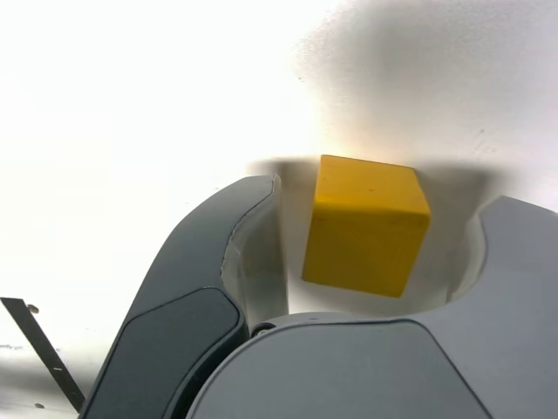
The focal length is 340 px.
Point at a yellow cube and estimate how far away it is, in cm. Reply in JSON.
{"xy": [370, 213], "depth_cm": 11.3}
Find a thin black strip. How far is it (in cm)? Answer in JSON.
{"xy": [16, 307], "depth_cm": 24.8}
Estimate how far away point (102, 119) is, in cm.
15.9
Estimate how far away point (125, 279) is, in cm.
21.4
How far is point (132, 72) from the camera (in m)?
0.14
